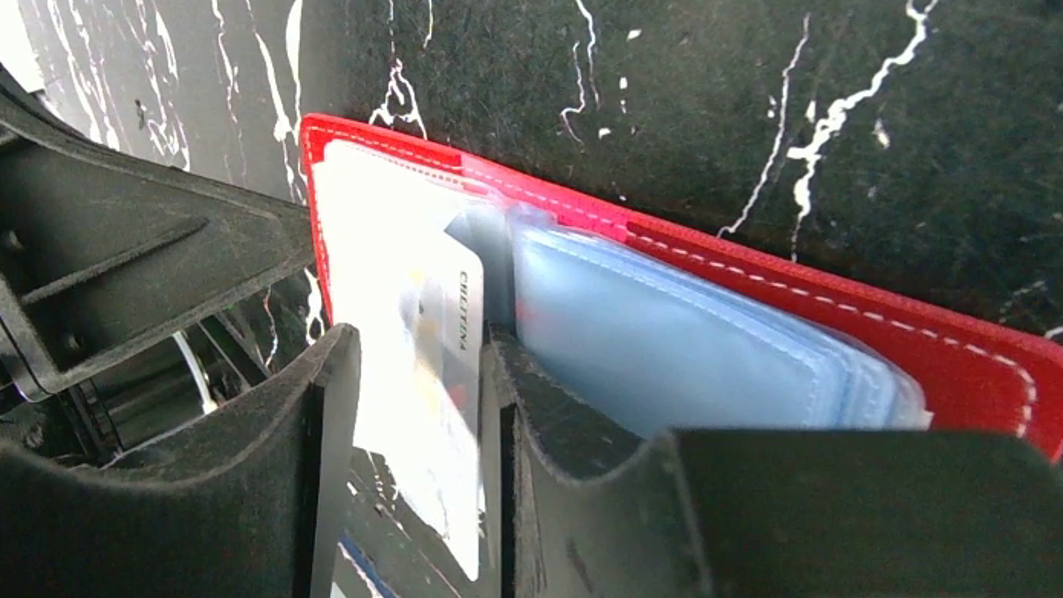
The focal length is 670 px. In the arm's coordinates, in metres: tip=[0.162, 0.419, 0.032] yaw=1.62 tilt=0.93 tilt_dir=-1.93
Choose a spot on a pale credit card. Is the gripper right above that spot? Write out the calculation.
Pale credit card: pixel (456, 361)
Going straight down, the gripper lands at: (424, 333)
Offset right in the picture ≈ 0.012 m
Offset up in the picture ≈ -0.001 m
Picture right, in the arm's axes = (cos(yaw), sin(yaw)) = (cos(1.62), sin(1.62)) = (-0.049, 0.999)
Picture up, in the arm's axes = (-sin(yaw), cos(yaw)) = (-0.999, -0.049)
Move = offset right * picture right + offset up * picture up = 0.012 * (-0.049, 0.999) + (-0.001) * (-0.999, -0.049) = (0.000, 0.012) m
New position = tip + move = (0.162, 0.419) + (0.000, 0.012) = (0.162, 0.431) m
Distance to move = sqrt(0.000^2 + 0.012^2) = 0.012 m
Lined up (within 0.02 m)? 0.012 < 0.02, so yes
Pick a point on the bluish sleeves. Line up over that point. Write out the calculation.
Bluish sleeves: pixel (689, 352)
Going straight down, the gripper lands at: (424, 333)
Offset right in the picture ≈ 0.060 m
Offset up in the picture ≈ 0.029 m (measured in the arm's xy plane; from this camera angle, the point appears below the landing spot)
Picture right, in the arm's axes = (cos(yaw), sin(yaw)) = (cos(1.62), sin(1.62)) = (-0.049, 0.999)
Picture up, in the arm's axes = (-sin(yaw), cos(yaw)) = (-0.999, -0.049)
Move = offset right * picture right + offset up * picture up = 0.060 * (-0.049, 0.999) + 0.029 * (-0.999, -0.049) = (-0.032, 0.059) m
New position = tip + move = (0.162, 0.419) + (-0.032, 0.059) = (0.130, 0.478) m
Distance to move = sqrt((-0.032)^2 + 0.059^2) = 0.067 m
Lined up before moving (within 0.02 m)? 0.067 >= 0.02, so no
